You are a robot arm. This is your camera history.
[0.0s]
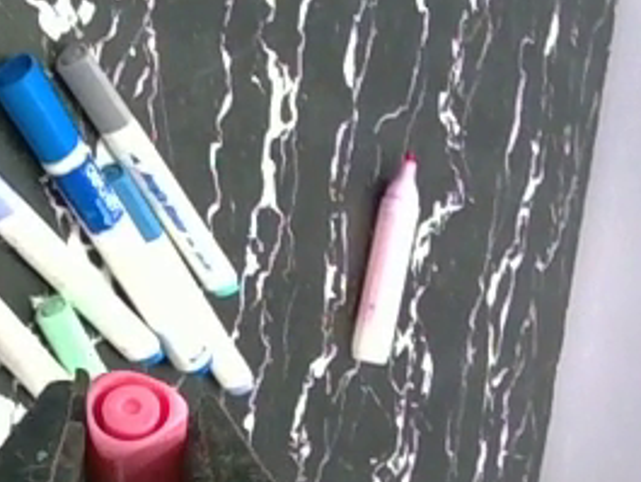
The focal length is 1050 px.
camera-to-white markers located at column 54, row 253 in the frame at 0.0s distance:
12.7 in
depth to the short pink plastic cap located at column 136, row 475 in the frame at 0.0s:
4.9 in
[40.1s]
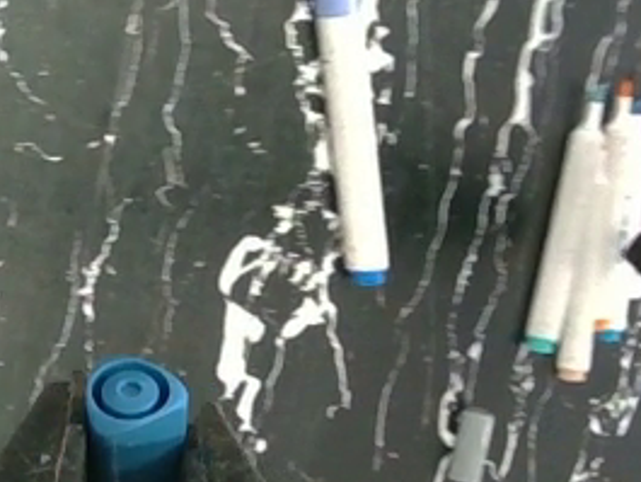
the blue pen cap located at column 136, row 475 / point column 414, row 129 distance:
10.4 in
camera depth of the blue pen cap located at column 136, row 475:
4.7 in
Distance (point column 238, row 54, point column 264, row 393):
4.4 in
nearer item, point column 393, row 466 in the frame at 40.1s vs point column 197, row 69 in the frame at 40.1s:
point column 197, row 69 in the frame at 40.1s
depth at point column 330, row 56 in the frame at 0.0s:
18.2 in
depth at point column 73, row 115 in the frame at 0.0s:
13.1 in
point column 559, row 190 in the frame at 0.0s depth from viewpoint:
28.6 in
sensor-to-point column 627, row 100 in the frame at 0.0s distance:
31.3 in
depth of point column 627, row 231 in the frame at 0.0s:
31.4 in
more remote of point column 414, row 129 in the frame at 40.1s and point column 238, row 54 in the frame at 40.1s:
point column 414, row 129 in the frame at 40.1s
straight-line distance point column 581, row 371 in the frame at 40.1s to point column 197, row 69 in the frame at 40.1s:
10.7 in
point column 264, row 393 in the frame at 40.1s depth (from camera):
13.5 in
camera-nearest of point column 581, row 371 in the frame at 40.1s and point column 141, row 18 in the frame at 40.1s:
point column 141, row 18 in the frame at 40.1s
